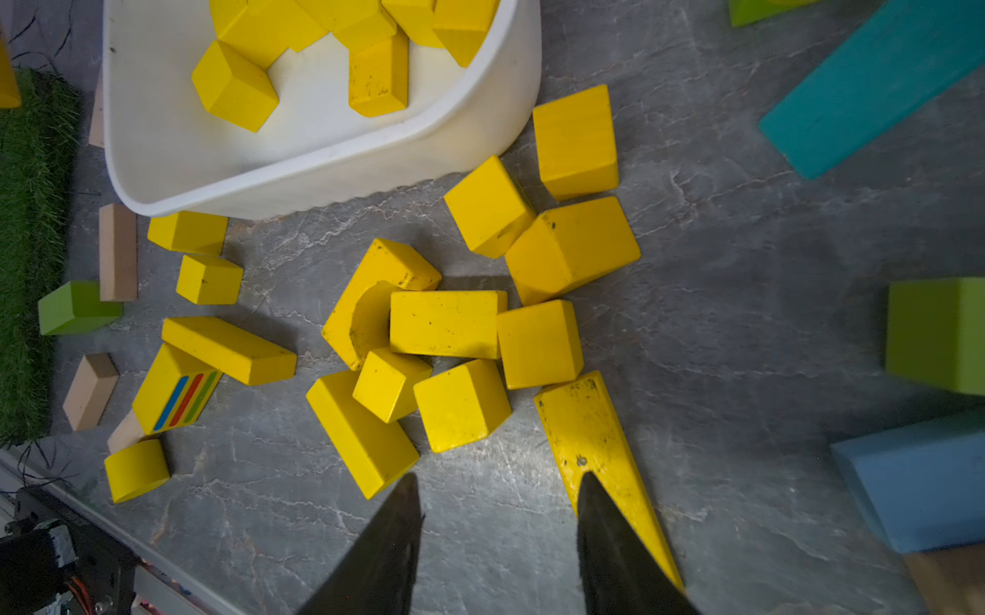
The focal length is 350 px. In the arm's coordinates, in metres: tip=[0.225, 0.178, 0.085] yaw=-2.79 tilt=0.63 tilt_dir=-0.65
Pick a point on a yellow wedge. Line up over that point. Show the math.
Yellow wedge: pixel (587, 426)
Where the gripper would land: (546, 431)
Offset right in the image ≈ 0.017 m
Offset up in the image ≈ 0.003 m
Image right, in the arm's axes = (cos(yaw), sin(yaw)) = (cos(-2.79), sin(-2.79)) = (-0.939, -0.344)
Image up, in the arm's axes = (-sin(yaw), cos(yaw)) = (0.344, -0.939)
Move = offset right × image right + offset up × image up = 0.017 × (-0.939, -0.344) + 0.003 × (0.344, -0.939) = (-0.015, -0.009) m
Target = tip + move = (0.225, 0.178) + (-0.015, -0.009) = (0.210, 0.169) m
Distance to move = √((-0.015)² + (-0.009)²) = 0.017 m
Already lined up (within 0.02 m)? 0.017 < 0.02, so yes
